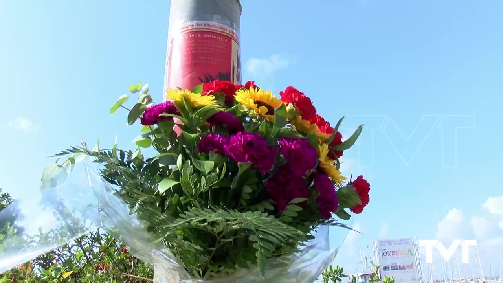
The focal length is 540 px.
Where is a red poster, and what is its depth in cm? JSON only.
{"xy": [203, 55], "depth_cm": 109.3}
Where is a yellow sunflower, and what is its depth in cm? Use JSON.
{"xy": [258, 101], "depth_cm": 75.8}
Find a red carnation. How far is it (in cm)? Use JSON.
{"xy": [329, 132], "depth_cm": 77.6}
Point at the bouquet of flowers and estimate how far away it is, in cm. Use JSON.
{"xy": [231, 175], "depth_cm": 71.6}
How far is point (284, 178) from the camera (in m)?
0.697
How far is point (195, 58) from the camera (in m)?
1.093
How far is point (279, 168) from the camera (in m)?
0.714
